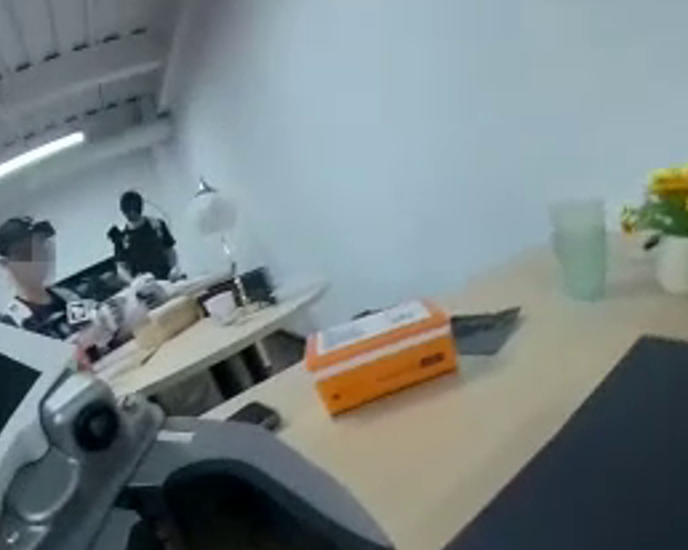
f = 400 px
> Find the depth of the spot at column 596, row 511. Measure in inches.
3.8 inches
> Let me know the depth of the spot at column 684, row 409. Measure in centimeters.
11.9 centimeters
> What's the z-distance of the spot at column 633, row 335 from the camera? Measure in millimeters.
359 millimeters
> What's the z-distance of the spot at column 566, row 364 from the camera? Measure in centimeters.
36.0 centimeters
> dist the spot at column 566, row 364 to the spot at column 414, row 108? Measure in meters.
1.107 meters
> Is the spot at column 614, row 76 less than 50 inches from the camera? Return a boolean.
true
